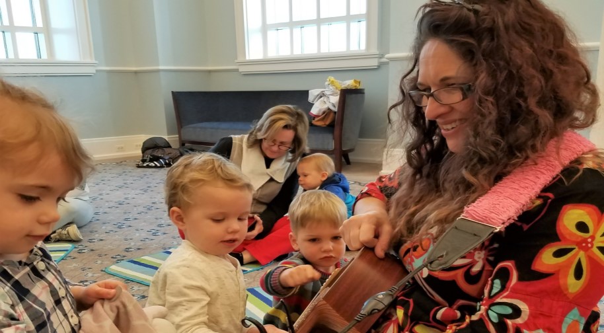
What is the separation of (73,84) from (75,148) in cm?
467

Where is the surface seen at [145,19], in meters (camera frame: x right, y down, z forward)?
(-1.78, -1.66, 4.95)

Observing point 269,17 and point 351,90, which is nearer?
point 351,90

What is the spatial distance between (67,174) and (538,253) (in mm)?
753

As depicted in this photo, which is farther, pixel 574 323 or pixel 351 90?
pixel 351 90

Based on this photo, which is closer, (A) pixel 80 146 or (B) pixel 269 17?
(A) pixel 80 146

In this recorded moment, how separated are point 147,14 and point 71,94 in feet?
4.01

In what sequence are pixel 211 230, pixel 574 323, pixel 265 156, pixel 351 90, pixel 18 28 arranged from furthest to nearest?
1. pixel 18 28
2. pixel 351 90
3. pixel 265 156
4. pixel 211 230
5. pixel 574 323

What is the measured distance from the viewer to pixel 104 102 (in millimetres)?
5066

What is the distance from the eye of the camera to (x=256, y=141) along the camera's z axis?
2268mm

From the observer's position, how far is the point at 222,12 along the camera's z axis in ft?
17.2

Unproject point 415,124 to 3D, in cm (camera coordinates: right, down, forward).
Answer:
(27, -10, 105)

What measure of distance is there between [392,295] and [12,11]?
5218 mm

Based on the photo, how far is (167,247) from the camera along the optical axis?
7.51 feet

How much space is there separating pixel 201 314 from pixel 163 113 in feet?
14.9

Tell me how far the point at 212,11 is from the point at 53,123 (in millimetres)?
5004

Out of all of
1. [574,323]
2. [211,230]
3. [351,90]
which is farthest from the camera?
[351,90]

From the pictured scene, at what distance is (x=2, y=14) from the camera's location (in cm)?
447

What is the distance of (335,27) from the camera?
4699 mm

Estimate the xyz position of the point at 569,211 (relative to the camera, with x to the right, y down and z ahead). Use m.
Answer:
(0.41, 0.07, 0.67)

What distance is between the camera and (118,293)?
2.77 ft

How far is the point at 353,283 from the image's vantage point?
3.04 ft

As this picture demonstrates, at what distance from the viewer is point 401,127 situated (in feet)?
3.57
